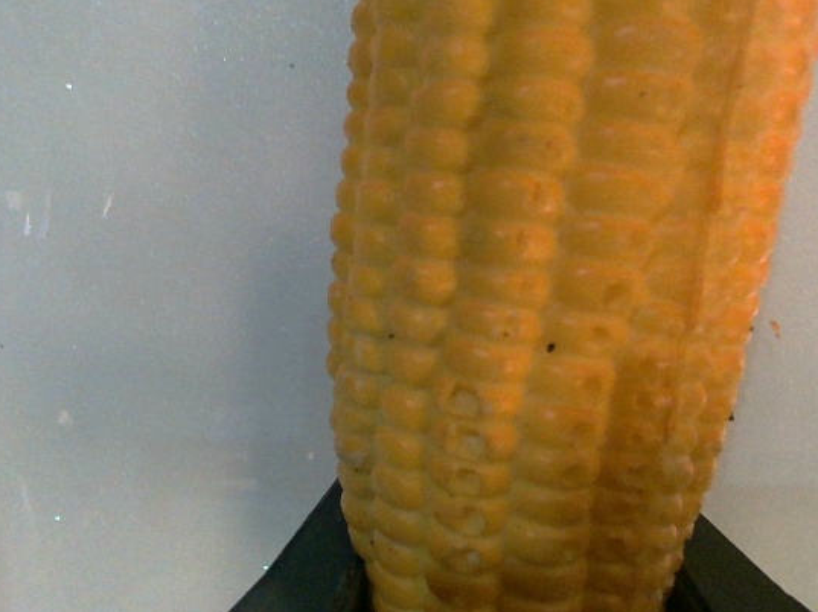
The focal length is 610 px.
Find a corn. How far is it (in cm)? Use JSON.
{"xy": [573, 121], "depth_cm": 5.4}
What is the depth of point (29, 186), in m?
0.109
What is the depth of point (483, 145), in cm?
5.6
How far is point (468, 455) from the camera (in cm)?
5.9
